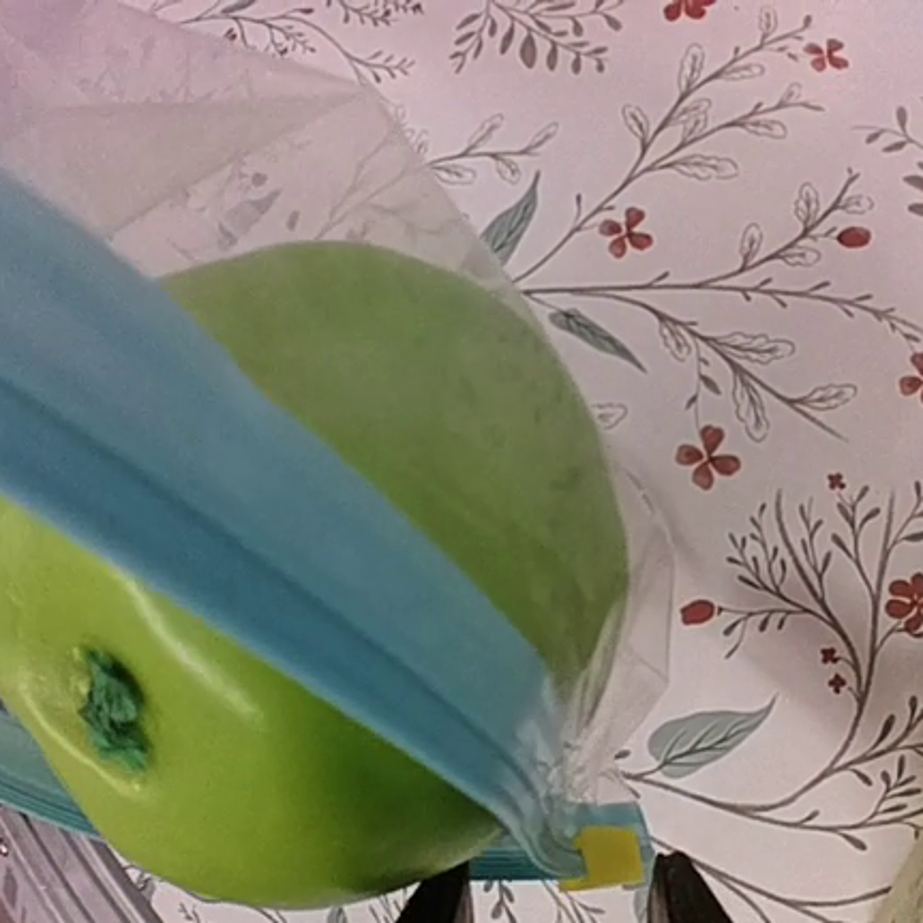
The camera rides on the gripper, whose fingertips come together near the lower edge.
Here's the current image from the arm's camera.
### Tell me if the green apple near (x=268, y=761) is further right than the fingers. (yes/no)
No.

